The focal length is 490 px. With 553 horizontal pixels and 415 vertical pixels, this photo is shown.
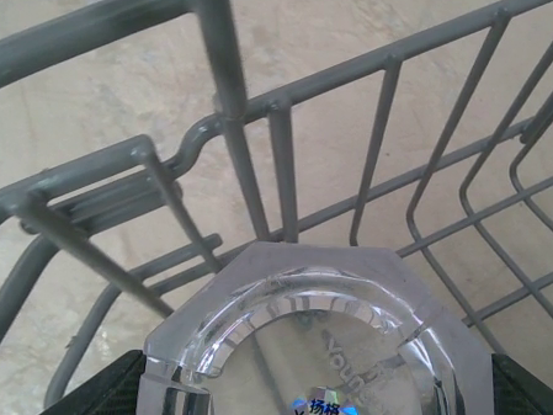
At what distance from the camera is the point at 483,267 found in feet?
0.810

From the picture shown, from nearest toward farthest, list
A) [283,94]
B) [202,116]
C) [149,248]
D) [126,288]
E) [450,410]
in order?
[450,410], [283,94], [126,288], [149,248], [202,116]

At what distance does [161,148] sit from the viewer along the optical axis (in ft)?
0.943

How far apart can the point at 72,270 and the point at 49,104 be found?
111 mm

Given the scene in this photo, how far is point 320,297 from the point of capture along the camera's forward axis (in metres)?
0.093

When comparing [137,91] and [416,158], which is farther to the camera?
[137,91]

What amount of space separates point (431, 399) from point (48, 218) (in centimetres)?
8.3

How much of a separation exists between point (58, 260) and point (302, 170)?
0.455 ft

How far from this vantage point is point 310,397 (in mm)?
88

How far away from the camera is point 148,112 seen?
0.298 metres

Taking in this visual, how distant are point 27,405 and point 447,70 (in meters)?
0.296

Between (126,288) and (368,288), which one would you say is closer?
(368,288)

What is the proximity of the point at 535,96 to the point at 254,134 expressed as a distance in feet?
0.575

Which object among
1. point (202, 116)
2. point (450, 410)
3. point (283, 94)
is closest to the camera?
point (450, 410)

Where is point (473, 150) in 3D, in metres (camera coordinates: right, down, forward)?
(0.078, -0.022, 0.186)

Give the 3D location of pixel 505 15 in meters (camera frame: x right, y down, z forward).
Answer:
(0.053, -0.045, 0.109)

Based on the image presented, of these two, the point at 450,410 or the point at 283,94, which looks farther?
the point at 283,94

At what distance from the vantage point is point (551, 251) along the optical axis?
248mm

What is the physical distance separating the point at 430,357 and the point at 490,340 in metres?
0.160

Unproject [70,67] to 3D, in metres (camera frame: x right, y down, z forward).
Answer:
(-0.129, -0.088, 0.316)

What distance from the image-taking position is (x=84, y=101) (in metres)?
0.304

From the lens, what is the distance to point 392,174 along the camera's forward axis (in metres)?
0.273

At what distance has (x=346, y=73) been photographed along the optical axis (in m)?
0.106
